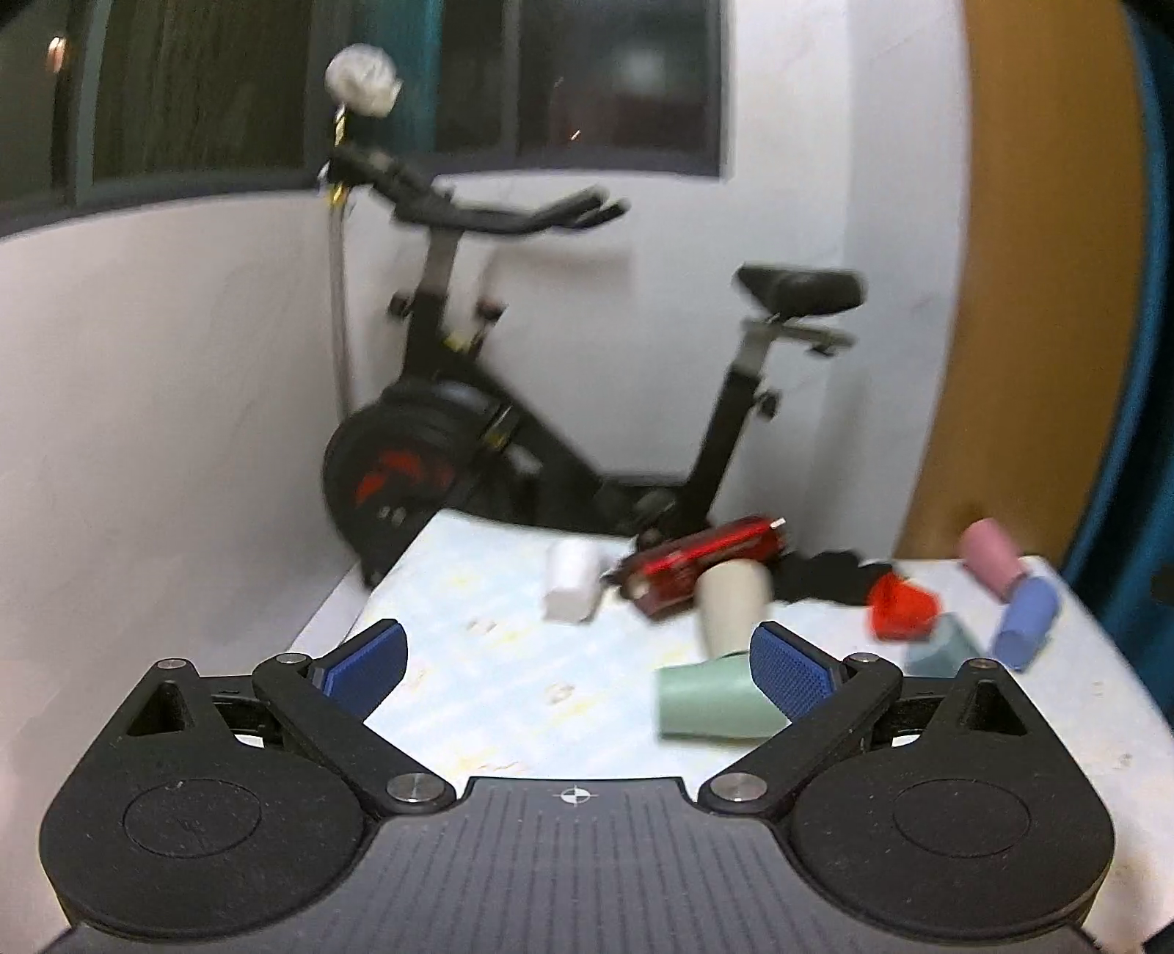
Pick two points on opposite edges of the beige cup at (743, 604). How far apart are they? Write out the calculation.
Real size ≈ 7.1 cm
Edges: (697, 614), (772, 599)
Size in the image = √((772 − 697)² + (614 − 599)²) = 76 px
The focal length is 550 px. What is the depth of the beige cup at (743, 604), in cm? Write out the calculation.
Depth = focal length × real size ÷ size in the image = 550 × 7.1 ÷ 76 = 51.4 cm
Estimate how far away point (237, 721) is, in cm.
7.9
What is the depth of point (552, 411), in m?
1.187
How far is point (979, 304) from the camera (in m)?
0.456
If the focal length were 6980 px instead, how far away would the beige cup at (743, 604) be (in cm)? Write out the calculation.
Depth = focal length × real size ÷ size in the image = 6980 × 7.1 ÷ 76 = 652.1 cm
